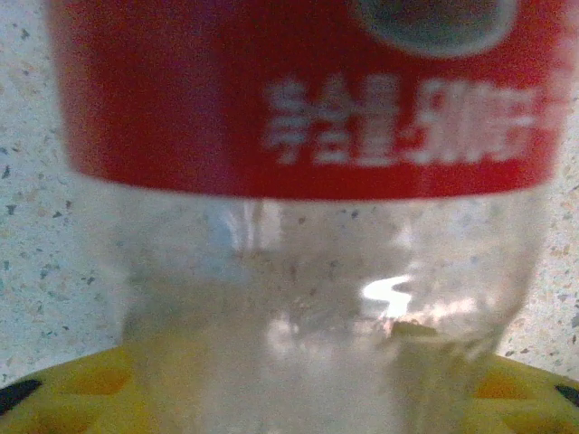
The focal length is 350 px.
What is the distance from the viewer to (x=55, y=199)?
0.275ft

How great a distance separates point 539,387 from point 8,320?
122mm

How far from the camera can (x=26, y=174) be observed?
8.2 centimetres

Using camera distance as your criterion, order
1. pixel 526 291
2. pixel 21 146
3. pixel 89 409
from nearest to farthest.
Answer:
pixel 89 409
pixel 21 146
pixel 526 291

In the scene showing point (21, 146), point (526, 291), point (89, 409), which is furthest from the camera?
point (526, 291)

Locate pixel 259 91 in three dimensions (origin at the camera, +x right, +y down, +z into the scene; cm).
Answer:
(-0.7, -3.0, 8.5)

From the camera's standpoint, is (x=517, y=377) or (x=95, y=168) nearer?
(x=517, y=377)

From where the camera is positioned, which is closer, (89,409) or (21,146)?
(89,409)

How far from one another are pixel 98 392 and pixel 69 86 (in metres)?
0.067

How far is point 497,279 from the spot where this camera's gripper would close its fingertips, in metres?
0.062

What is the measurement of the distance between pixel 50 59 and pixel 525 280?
133mm

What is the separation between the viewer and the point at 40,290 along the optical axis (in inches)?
3.54

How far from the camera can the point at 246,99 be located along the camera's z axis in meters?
0.086

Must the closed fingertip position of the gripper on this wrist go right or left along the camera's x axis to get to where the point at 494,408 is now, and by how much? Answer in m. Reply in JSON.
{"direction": "right", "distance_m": 0.032}

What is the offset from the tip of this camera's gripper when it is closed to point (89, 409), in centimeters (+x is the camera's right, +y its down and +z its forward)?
(-3.4, -0.2, -3.5)

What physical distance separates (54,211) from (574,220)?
0.444 ft

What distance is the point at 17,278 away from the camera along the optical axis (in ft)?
0.291

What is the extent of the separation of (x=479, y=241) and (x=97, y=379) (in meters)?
0.102

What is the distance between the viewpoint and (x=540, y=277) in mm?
99

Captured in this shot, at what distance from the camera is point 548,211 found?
9.4cm

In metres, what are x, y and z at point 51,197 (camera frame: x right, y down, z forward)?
(-0.057, -0.005, 0.084)

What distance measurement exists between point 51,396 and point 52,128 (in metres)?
0.056

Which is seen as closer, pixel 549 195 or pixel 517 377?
pixel 517 377

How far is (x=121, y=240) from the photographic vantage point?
9.4cm

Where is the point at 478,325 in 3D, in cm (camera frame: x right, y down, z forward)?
(5.5, 3.2, 10.3)

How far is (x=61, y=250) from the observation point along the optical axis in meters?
0.087
